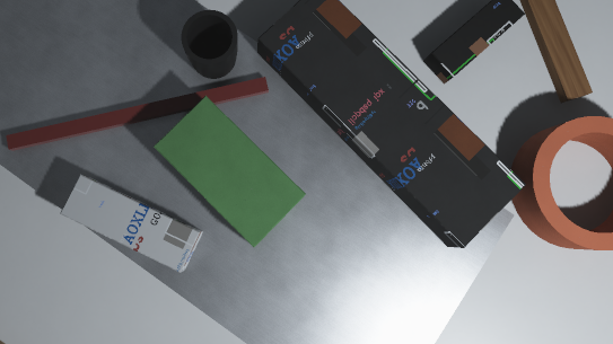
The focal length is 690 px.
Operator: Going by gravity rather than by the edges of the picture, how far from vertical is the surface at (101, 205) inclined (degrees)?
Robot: 90
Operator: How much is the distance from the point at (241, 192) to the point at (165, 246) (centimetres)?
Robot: 7.1
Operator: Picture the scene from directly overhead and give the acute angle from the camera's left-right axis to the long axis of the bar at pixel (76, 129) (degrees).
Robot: 14
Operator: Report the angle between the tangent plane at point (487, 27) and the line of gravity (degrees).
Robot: 90
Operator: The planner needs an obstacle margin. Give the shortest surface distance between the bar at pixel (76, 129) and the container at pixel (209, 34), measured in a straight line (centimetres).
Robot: 0.9
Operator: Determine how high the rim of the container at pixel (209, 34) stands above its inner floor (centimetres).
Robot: 5.8
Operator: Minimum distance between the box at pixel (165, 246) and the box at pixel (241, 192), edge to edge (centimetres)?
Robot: 2.1
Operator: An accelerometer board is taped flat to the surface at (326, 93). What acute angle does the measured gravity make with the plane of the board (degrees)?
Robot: 90
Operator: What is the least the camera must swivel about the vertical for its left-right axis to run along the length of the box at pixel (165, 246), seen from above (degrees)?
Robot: 25
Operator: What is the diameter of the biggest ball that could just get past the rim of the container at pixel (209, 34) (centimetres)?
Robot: 3.5
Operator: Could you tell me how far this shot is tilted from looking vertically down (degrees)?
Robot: 7
